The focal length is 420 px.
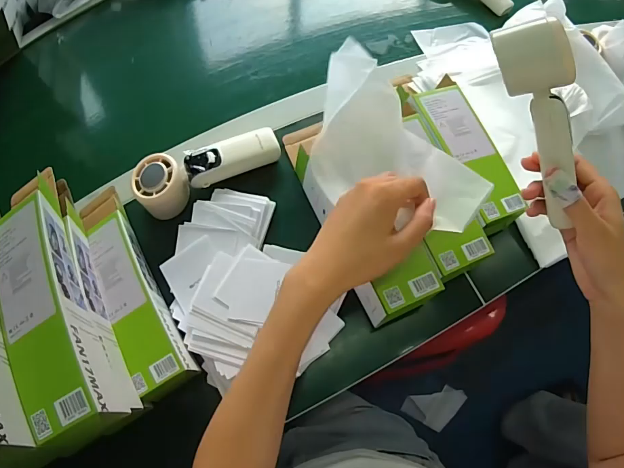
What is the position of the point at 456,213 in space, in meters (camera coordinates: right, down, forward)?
(0.131, -0.020, 0.365)

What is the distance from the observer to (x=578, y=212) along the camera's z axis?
0.843ft

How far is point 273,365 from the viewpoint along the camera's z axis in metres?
0.314

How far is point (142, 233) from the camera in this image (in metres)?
0.441

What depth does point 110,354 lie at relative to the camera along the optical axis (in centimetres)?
30.9

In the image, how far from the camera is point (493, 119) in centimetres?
49.1

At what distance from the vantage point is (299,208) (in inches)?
18.18

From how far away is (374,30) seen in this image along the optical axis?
0.561m

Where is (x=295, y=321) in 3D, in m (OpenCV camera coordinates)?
(-0.013, 0.065, 0.312)

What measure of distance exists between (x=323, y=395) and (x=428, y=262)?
0.575 ft

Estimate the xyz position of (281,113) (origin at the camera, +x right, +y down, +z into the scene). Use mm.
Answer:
(-42, -145, 498)

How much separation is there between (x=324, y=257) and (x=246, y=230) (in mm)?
140

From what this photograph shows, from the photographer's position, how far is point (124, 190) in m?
0.458

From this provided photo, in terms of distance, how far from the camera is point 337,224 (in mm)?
325

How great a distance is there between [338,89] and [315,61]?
13.8cm

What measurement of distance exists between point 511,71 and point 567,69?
0.135 ft
